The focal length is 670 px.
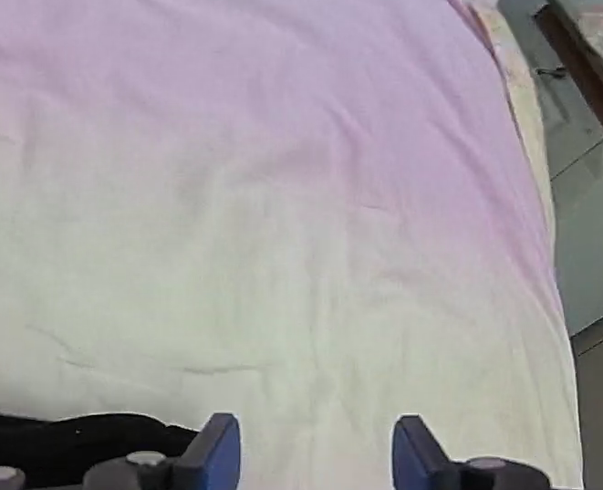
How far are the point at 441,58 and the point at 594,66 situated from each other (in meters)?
0.527

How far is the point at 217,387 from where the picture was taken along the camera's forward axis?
0.306 m

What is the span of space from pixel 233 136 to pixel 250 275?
88 mm

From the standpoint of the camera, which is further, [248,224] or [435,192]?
[435,192]

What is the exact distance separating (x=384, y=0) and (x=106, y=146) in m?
0.311

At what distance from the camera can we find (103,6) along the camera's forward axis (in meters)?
0.385

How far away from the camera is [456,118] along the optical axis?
541mm

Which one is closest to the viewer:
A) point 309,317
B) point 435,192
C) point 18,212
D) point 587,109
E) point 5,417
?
point 5,417

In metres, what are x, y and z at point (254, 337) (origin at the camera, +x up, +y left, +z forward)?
(-0.045, 0.023, 0.333)

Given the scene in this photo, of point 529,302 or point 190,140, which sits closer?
point 190,140

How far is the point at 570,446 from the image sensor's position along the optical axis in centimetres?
46.0

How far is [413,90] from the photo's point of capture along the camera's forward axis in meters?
0.520

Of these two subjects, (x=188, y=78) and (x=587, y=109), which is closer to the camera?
(x=188, y=78)

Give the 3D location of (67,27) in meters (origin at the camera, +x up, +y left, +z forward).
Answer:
(0.125, 0.135, 0.367)

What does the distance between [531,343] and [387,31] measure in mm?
268

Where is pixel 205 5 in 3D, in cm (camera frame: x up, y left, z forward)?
(15.7, 6.3, 42.9)

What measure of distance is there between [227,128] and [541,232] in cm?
30.4

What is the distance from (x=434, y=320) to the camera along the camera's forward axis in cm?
42.1

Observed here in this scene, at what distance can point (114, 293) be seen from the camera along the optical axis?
11.89 inches

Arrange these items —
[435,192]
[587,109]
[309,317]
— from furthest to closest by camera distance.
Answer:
[587,109] → [435,192] → [309,317]

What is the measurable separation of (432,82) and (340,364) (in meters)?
0.281

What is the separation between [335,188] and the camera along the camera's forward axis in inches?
16.54

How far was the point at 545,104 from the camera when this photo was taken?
108.6cm
